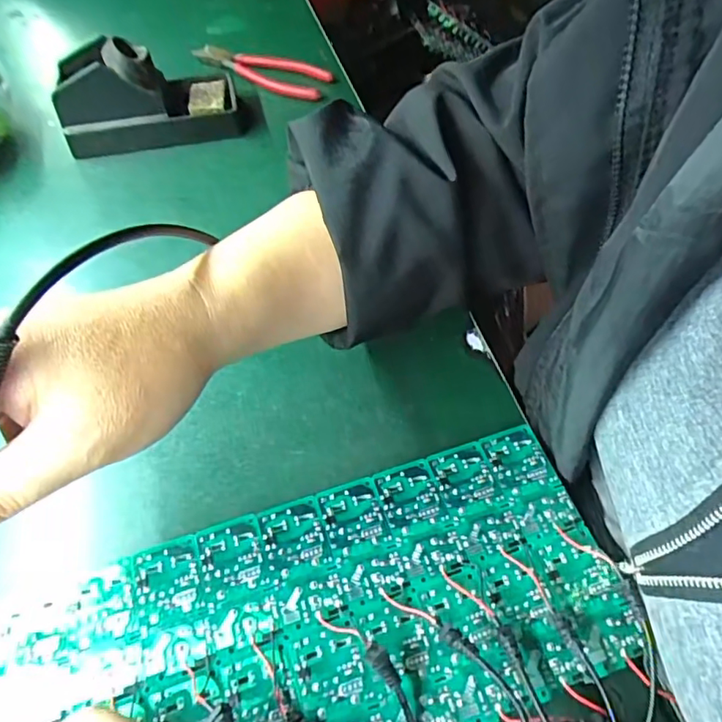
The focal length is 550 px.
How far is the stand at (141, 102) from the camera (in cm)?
50.2
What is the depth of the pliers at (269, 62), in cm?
57.9
